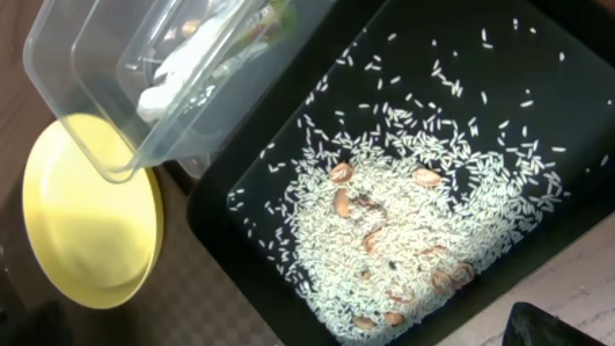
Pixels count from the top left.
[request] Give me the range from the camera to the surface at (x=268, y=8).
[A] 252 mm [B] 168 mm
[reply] [A] 252 mm
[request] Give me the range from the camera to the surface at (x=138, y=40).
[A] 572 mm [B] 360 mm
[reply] [B] 360 mm
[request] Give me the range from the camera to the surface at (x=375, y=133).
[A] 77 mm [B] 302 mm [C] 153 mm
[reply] [B] 302 mm
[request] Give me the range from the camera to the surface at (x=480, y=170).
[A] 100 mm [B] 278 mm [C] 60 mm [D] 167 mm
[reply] [B] 278 mm
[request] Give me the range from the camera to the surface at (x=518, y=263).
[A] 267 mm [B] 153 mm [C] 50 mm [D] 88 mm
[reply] [A] 267 mm
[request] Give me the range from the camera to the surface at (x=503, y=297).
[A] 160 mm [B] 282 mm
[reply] [B] 282 mm
